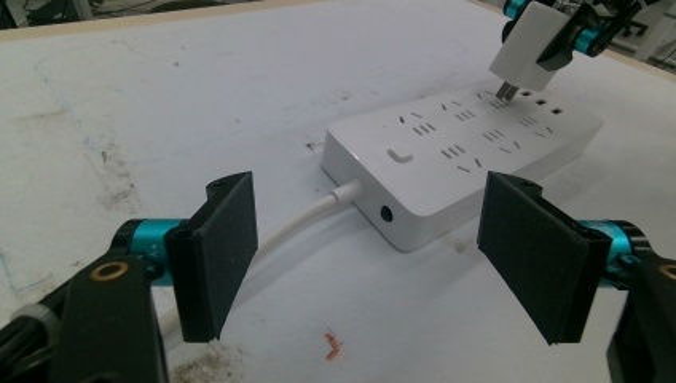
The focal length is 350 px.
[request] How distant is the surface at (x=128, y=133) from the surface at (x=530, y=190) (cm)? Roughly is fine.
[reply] 24
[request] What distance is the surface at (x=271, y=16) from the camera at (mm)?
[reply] 419
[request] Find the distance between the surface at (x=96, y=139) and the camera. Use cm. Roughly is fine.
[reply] 22
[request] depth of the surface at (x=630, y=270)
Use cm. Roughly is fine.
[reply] 7
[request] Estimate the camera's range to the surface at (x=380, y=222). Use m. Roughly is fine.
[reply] 0.19
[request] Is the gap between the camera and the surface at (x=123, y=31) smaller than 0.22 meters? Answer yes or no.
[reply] no
